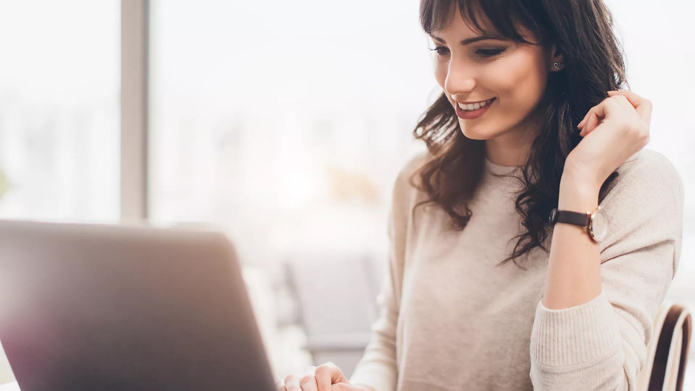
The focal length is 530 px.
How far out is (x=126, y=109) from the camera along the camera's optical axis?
2.26 m

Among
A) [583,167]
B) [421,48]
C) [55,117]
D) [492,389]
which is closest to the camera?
[583,167]

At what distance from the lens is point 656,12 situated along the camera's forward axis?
2125 millimetres

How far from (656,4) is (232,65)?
2.08 m

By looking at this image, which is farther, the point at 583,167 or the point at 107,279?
the point at 583,167

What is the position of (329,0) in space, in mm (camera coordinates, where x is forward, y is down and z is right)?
(2873, -1068, -100)

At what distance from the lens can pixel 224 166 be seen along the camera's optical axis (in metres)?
3.20

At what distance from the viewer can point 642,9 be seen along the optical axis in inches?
83.2

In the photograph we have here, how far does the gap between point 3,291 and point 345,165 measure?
2.62m

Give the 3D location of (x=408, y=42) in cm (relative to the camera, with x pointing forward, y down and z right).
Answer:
(267, -78, 31)

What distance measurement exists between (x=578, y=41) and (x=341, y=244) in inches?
103

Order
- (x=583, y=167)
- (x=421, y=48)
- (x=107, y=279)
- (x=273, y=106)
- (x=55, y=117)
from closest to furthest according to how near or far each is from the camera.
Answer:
(x=107, y=279) < (x=583, y=167) < (x=55, y=117) < (x=421, y=48) < (x=273, y=106)

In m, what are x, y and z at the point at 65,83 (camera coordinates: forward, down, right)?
(2.14, -0.46, -1.15)

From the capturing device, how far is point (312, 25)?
2.94 metres

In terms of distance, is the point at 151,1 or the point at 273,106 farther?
the point at 273,106

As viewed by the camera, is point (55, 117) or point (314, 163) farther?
point (314, 163)

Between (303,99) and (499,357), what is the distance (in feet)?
8.18

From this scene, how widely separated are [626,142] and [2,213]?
1964mm

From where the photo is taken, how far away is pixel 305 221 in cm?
326

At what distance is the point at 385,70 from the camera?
9.39 feet

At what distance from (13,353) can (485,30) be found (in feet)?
2.54

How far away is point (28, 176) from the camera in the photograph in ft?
6.74

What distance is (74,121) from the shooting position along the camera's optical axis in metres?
2.28
